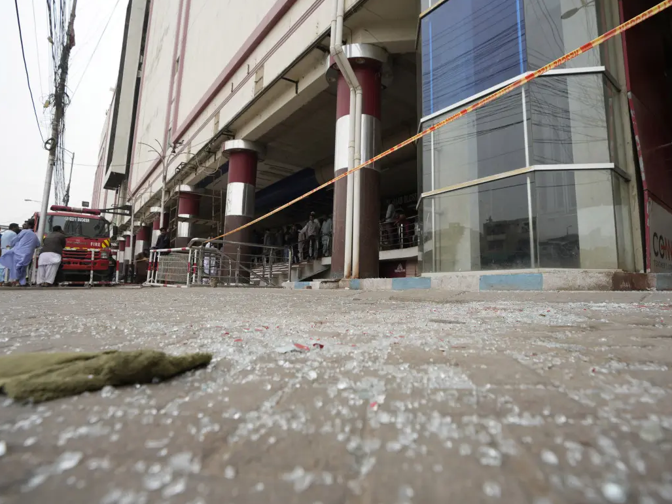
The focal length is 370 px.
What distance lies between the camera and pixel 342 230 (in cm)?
656

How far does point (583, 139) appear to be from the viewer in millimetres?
4320

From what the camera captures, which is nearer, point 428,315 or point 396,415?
point 396,415

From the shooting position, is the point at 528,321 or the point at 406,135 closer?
the point at 528,321

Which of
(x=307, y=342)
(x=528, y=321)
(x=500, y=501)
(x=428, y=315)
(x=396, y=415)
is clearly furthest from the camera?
(x=428, y=315)

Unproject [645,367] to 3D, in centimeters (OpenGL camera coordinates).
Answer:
(76, -28, -89)

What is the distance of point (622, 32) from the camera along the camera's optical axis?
15.8ft

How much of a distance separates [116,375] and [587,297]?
3416mm

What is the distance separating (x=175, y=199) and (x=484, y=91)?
15.5 m

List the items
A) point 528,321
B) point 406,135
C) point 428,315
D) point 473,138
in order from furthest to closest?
point 406,135 → point 473,138 → point 428,315 → point 528,321

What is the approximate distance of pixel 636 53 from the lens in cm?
511

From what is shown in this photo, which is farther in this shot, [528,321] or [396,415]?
[528,321]

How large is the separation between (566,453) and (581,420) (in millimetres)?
137

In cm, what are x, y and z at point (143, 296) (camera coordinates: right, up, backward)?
(-226, -53, -440)

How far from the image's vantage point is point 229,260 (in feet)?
30.5

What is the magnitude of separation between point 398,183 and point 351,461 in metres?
13.2

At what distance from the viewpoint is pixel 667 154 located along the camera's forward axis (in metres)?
5.82

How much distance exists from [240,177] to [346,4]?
5802mm

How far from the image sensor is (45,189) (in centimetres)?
1075

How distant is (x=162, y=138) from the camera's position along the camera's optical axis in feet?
55.8

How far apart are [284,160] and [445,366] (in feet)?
40.9

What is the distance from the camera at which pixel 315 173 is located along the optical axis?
43.9 feet

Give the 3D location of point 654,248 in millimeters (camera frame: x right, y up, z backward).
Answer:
(4029, 46, -4530)
